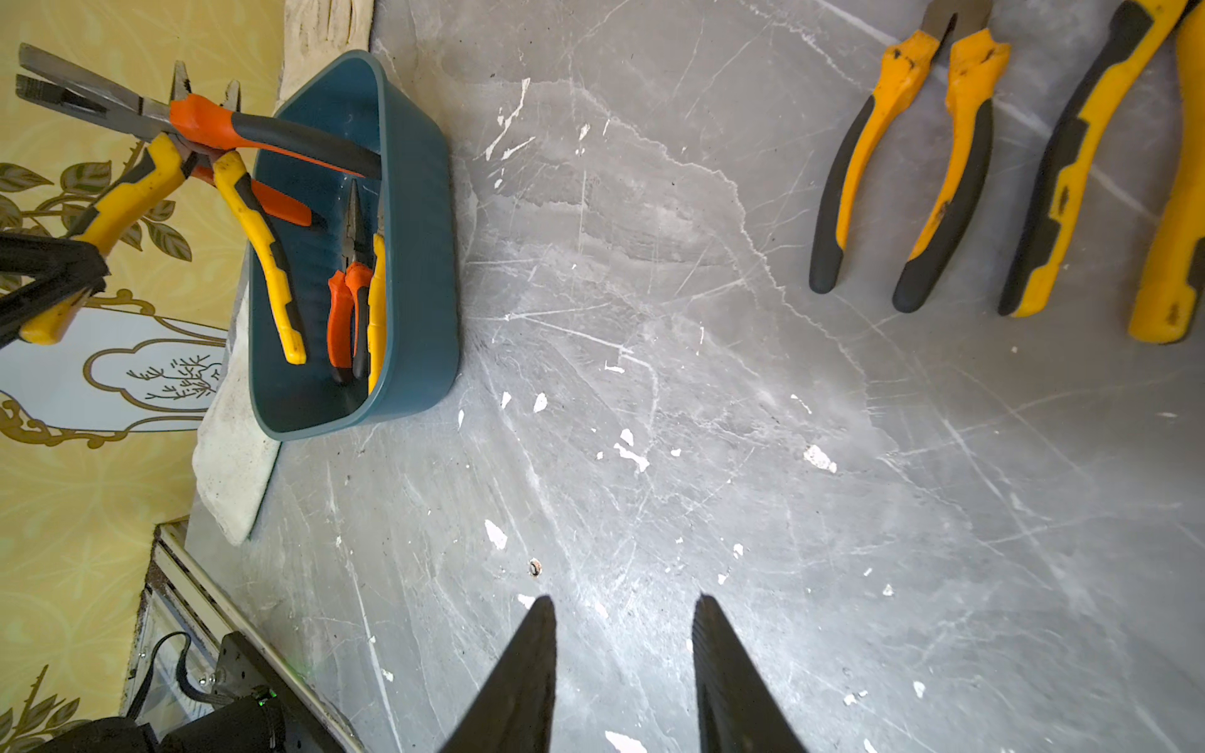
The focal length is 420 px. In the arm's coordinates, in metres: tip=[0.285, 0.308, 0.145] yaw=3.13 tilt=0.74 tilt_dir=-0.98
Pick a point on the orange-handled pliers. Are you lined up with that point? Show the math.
Orange-handled pliers: at (215, 124)
Going straight down, the gripper lands at: (740, 519)
Offset right in the image ~ -0.239 m
Offset up in the image ~ 0.189 m
Image right, in the arm's axes = (cos(yaw), sin(yaw)) = (cos(3.13), sin(3.13)) = (-1.000, 0.012)
Image up, in the arm's axes = (-sin(yaw), cos(yaw)) = (-0.012, -1.000)
Move = offset right * image right + offset up * image up = -0.239 * (-1.000, 0.012) + 0.189 * (-0.012, -1.000) = (0.237, -0.192) m
Target = tip + move = (0.285, 0.308) + (0.237, -0.192) = (0.522, 0.116) m
Length of the move = sqrt(0.237**2 + (-0.192)**2) = 0.305 m
Lined up (within 0.02 m)? 0.305 >= 0.02, so no
